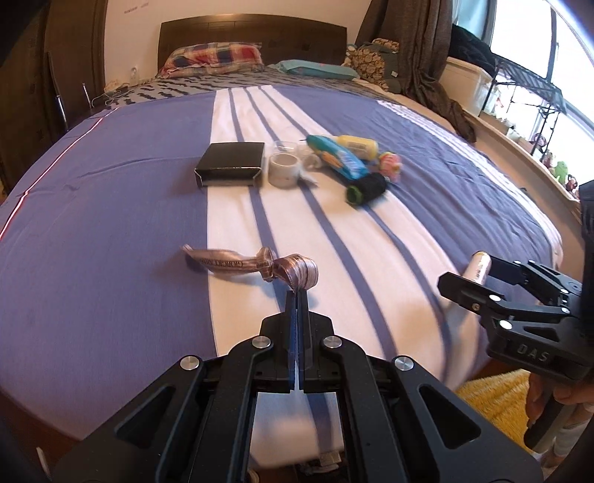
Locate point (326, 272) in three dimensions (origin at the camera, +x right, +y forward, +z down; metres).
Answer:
(0.020, 0.161, 0.023)

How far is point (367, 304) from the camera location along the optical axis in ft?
0.47

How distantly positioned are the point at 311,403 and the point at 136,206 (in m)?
0.23

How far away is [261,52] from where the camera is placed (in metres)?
1.28

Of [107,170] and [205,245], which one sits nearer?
[205,245]

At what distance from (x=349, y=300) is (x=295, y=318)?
0.06 meters

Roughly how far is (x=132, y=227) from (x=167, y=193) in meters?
0.06

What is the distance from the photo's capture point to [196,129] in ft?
1.14

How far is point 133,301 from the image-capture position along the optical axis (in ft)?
0.41

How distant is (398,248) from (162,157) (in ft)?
1.02

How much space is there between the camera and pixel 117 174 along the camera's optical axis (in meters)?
0.23

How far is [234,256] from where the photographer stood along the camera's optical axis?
5.61 inches

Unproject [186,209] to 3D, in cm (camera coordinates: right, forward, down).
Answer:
(-10.4, 19.5, -2.8)

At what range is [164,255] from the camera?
156 millimetres

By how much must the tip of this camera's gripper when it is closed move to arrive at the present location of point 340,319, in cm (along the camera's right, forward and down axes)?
(2.7, 0.7, 1.5)

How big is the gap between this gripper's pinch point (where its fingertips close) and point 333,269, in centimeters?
4.4

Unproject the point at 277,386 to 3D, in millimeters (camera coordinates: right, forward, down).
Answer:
(-7, 64, 48)

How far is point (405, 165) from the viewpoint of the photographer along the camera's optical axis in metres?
0.31

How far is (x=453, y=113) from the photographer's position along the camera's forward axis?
0.90 m

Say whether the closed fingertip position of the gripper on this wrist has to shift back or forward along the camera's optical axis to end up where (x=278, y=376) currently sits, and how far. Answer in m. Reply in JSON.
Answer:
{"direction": "back", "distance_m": 0.066}

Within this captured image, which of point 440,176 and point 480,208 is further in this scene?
point 440,176

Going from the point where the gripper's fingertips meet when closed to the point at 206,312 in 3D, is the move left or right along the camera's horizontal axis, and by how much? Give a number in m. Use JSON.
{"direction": "left", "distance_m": 0.057}

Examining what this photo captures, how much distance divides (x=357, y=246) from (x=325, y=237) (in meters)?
0.03

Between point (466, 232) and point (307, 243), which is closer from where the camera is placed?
point (307, 243)

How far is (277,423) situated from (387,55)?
1.89 m

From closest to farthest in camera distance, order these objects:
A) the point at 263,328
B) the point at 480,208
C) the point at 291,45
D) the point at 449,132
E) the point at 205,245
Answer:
the point at 263,328
the point at 205,245
the point at 480,208
the point at 449,132
the point at 291,45

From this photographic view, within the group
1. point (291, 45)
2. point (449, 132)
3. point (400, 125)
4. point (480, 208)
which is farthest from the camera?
point (291, 45)
